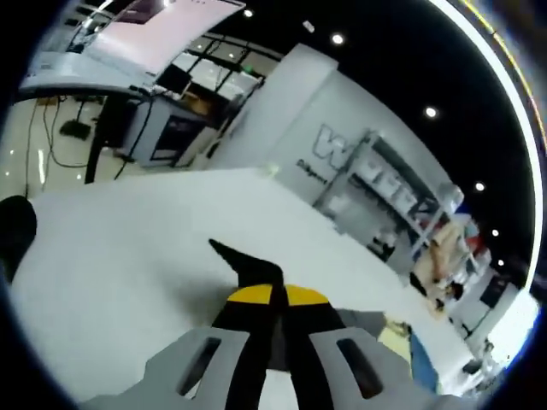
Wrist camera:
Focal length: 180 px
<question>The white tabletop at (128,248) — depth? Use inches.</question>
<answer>5.4</answer>
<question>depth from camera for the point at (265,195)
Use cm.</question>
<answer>63.6</answer>
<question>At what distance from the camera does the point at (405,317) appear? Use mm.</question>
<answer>413</answer>
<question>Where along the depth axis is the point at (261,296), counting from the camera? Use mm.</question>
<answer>88</answer>
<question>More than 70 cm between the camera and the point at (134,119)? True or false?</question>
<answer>True.</answer>
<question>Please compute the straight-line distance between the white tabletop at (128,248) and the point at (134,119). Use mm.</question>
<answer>2196</answer>
